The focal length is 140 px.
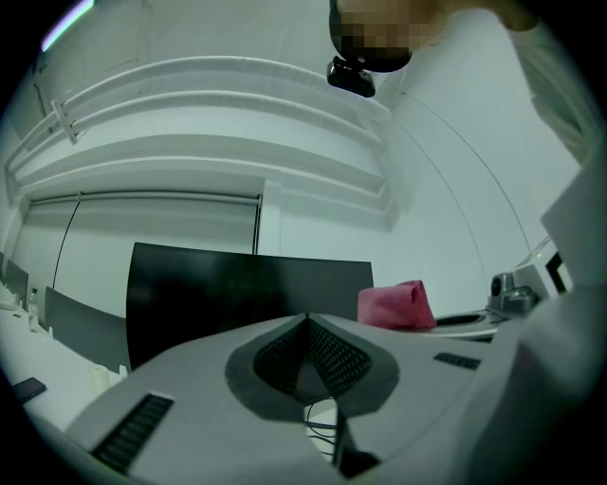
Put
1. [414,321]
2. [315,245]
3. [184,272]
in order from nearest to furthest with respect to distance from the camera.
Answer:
[414,321] → [184,272] → [315,245]

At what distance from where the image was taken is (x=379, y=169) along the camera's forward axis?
114.2cm

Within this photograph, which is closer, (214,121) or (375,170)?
(214,121)

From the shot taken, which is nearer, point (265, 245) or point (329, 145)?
point (265, 245)

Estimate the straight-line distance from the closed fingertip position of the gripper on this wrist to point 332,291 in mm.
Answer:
243

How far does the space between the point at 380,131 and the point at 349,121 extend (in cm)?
34.8

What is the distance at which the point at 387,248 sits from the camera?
3.294 feet

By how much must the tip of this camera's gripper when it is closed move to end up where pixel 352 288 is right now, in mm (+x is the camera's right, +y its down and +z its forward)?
(123, 71, 257)

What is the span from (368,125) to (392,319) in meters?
1.760

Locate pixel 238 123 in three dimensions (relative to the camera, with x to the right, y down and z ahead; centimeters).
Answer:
(-43.4, -79.5, 74.0)

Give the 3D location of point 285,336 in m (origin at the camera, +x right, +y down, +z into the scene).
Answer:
(-0.012, 0.062, 0.084)

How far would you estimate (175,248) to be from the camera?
0.711 feet

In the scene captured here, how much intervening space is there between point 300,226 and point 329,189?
1.329ft

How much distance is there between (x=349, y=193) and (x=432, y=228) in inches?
25.83

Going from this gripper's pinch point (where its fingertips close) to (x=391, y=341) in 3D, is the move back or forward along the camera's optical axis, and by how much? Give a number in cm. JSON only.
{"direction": "back", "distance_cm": 5.2}

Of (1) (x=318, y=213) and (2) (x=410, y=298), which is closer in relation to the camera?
(2) (x=410, y=298)

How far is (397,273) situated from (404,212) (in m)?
0.483

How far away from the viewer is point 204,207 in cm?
78.4

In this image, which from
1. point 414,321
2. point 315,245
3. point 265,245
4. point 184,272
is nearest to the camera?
point 414,321

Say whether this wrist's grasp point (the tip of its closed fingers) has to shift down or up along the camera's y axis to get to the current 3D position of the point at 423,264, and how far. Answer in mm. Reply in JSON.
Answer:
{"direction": "down", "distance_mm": 102}

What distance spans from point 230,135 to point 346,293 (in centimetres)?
100.8

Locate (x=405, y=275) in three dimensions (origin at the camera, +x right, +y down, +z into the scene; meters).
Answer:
(0.768, 0.246, 0.938)

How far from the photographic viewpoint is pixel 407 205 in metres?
0.974

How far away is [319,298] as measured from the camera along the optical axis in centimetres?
31.4

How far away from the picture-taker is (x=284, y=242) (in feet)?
2.348

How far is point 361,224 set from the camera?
976mm

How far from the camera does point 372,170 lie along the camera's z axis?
3.542 ft
